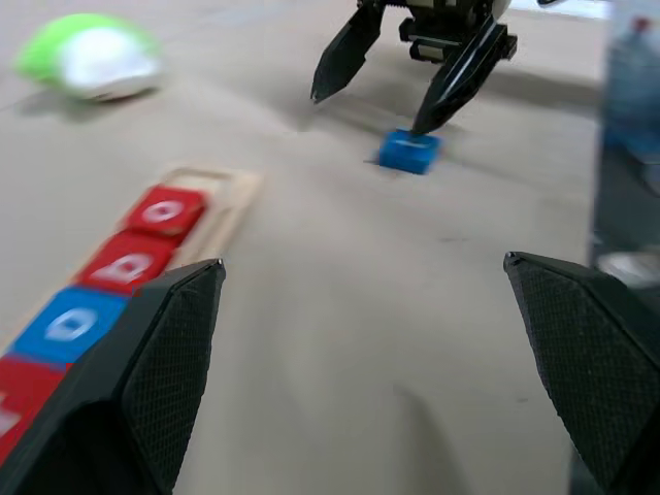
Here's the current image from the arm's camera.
The distance between the camera and point (6, 314) comes out to 16.4 centimetres.
Point (274, 168) and point (433, 288) are 11.7 centimetres apart.
Looking through the camera, point (224, 186) is about 22.4 centimetres away.
